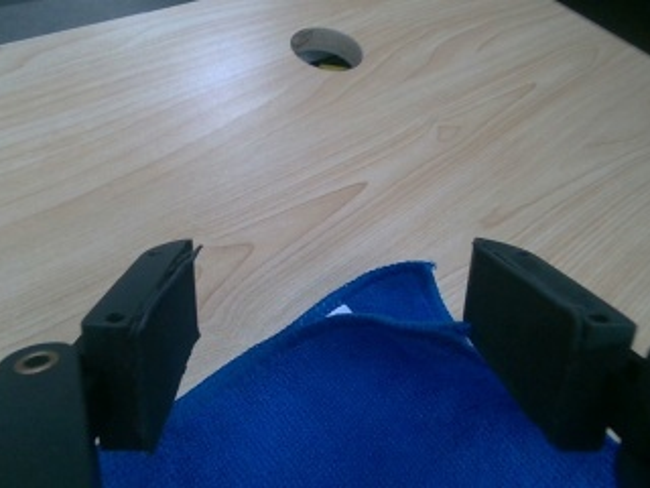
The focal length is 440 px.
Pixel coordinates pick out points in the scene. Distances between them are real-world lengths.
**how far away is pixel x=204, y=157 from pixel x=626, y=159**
26.2 cm

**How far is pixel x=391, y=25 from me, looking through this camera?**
33.2 cm

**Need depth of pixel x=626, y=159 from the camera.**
29.5 cm

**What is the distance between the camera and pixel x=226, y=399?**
14.9 cm

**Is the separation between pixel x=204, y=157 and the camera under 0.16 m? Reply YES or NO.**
NO

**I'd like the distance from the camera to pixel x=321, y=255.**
20.0 cm

